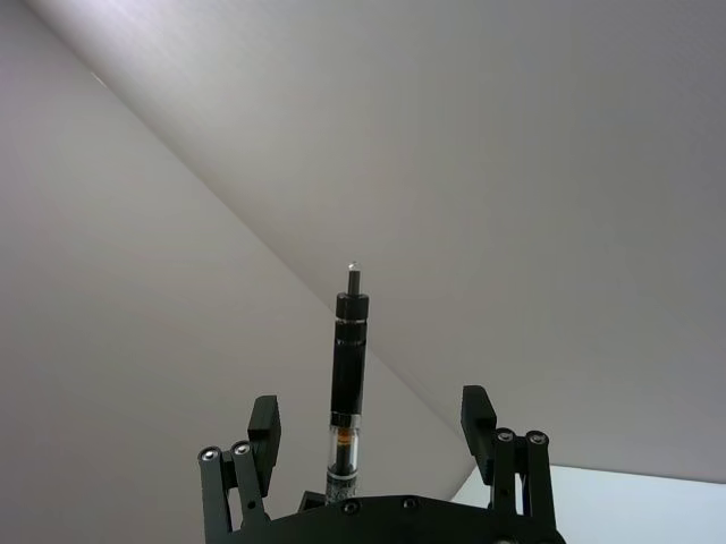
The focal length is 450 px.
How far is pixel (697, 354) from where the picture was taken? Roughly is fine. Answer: 31 centimeters.
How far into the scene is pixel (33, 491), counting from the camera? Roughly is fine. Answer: 65 centimeters.
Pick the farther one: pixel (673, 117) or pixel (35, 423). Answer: Pixel (35, 423).
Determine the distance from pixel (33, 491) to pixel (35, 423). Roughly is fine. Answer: 10 centimeters.
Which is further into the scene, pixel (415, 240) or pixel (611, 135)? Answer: Pixel (415, 240).
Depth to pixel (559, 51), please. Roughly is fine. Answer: 24 centimeters.
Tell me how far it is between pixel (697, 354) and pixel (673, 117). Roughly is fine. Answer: 18 centimeters.
